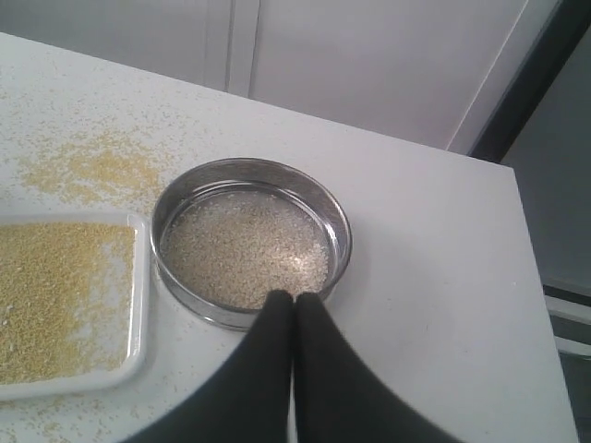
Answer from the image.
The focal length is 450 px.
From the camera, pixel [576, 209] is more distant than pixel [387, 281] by 66.2cm.
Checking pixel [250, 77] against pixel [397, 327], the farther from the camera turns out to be pixel [250, 77].
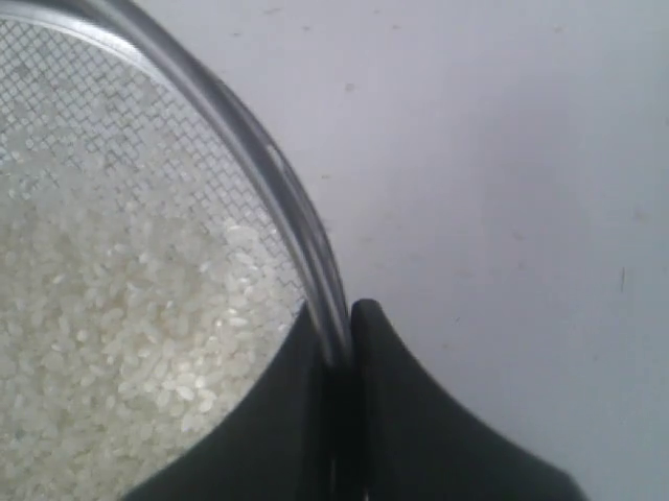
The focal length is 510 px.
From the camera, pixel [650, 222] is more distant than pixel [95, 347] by 8.3cm.
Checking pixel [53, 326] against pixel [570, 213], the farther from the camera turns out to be pixel [570, 213].
